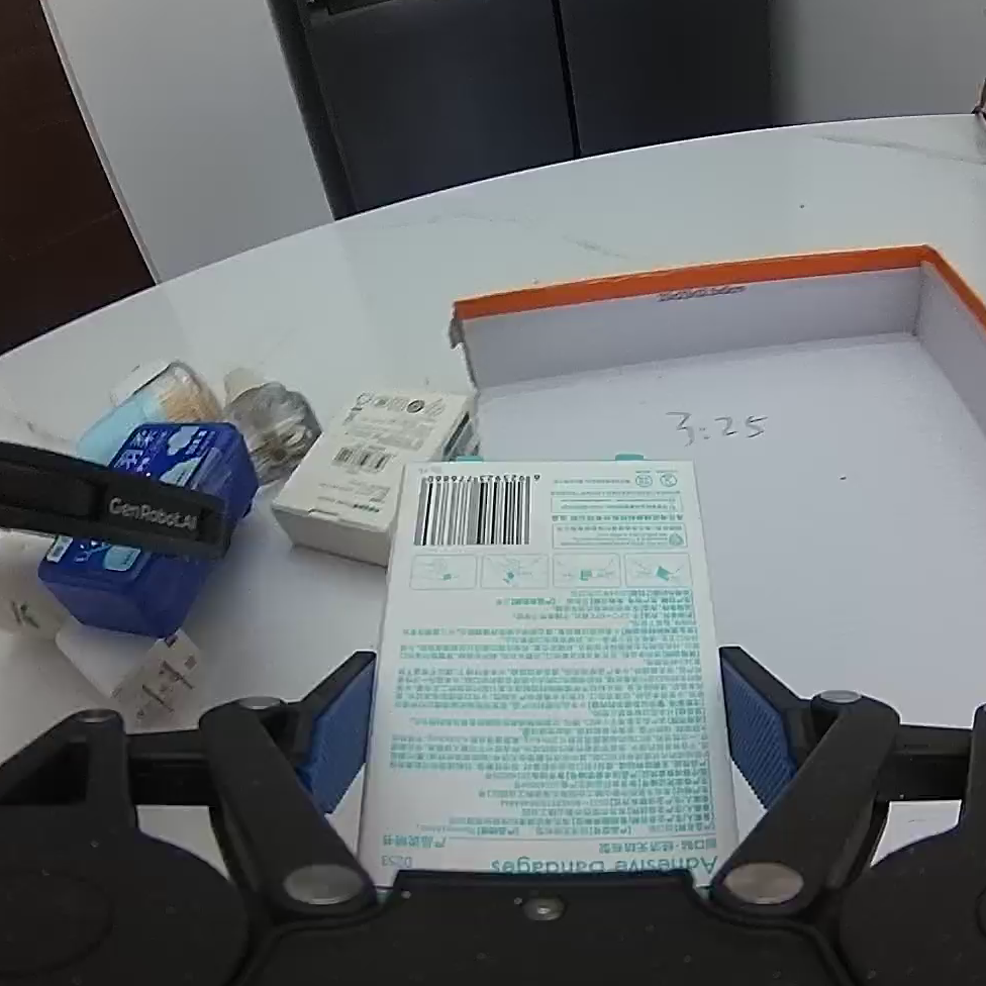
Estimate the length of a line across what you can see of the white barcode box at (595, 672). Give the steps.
Physical size ≈ 6.0 cm
Endpoints: (378, 672), (717, 672)
Apparent size = 717 - 378 = 339 px
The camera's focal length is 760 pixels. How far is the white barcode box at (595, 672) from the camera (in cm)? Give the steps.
Depth = focal length · physical size / apparent size = 760 · 6.0 / 339 = 13.5 cm
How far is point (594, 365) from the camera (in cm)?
34.8
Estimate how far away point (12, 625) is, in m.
0.26
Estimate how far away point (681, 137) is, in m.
1.30
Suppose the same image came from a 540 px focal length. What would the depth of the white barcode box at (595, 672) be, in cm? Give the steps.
Depth = focal length · physical size / apparent size = 540 · 6.0 / 339 = 9.6 cm
